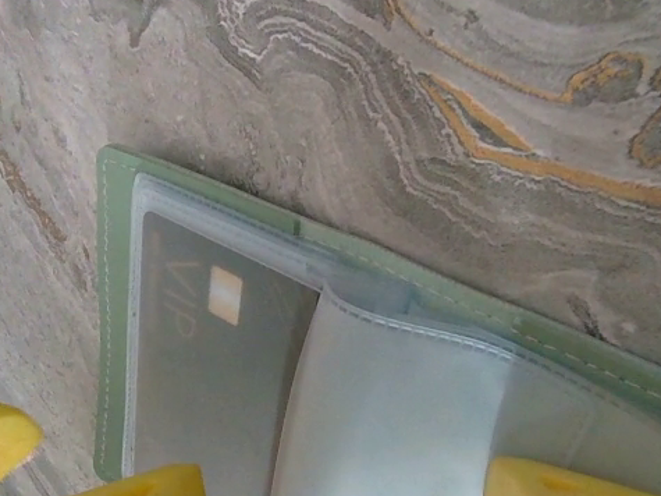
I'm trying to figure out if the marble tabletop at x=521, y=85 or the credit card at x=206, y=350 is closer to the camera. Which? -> The marble tabletop
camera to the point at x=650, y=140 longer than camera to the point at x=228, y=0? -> No
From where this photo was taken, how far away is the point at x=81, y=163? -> 6.0 in
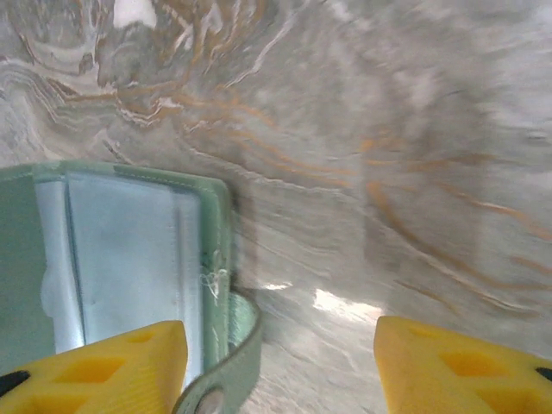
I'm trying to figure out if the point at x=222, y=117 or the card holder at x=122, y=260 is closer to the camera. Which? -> The point at x=222, y=117
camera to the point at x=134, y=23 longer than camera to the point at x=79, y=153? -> No
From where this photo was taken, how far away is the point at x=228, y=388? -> 3.5 in
